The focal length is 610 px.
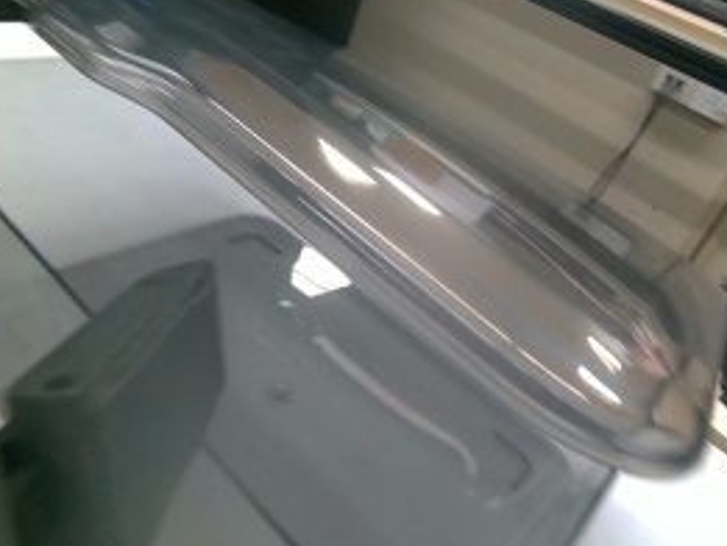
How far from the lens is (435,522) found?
227mm

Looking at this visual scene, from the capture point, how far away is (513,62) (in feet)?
4.634

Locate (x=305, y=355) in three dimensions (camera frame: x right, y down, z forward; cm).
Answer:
(-2.6, 3.7, 27.8)

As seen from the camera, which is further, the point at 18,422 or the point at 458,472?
the point at 458,472

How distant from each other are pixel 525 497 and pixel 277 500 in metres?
0.099

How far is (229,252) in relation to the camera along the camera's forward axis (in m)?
0.322

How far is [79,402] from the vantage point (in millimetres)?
64

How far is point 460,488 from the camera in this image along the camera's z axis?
24.1cm

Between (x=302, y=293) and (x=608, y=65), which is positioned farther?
(x=608, y=65)

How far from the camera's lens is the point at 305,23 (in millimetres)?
1350

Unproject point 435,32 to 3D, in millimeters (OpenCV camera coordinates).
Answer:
(186, -616, 1509)

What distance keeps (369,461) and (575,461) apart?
3.71 inches

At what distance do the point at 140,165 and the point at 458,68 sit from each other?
1.361m

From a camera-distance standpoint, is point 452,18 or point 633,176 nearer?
point 633,176

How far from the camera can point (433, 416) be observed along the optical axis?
0.267 meters

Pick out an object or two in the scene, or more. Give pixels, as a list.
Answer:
- open box (6, 196)

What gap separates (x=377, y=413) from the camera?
261mm

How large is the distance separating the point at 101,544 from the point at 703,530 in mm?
265
